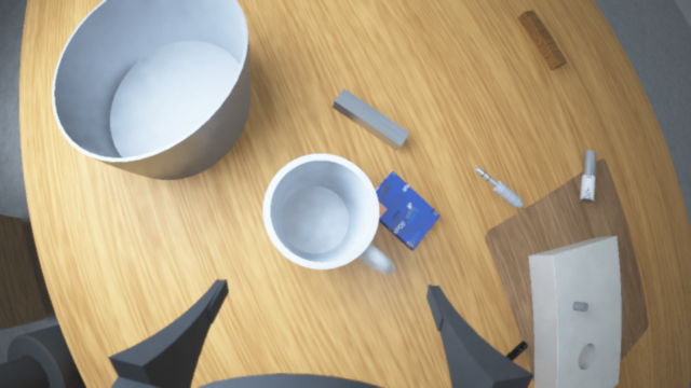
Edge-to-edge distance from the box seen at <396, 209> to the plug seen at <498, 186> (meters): 0.061
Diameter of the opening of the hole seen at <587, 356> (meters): 0.031
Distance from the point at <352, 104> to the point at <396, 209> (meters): 0.105
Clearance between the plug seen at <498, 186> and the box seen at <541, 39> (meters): 0.199
